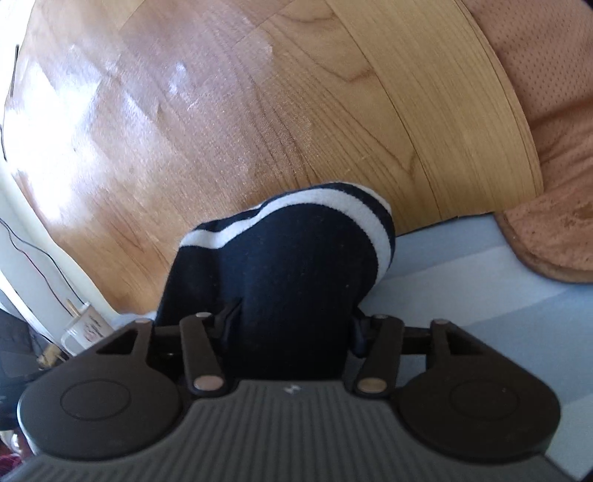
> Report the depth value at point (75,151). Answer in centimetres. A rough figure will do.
Its depth is about 27 centimetres.
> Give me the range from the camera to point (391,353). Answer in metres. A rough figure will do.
Close to 0.07 metres.
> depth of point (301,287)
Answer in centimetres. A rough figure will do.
It's about 10 centimetres away.
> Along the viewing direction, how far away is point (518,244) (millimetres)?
Somewhere near 127 millimetres.
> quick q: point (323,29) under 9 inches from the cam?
Yes.
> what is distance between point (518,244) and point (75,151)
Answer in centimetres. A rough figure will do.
Somewhere around 48 centimetres.
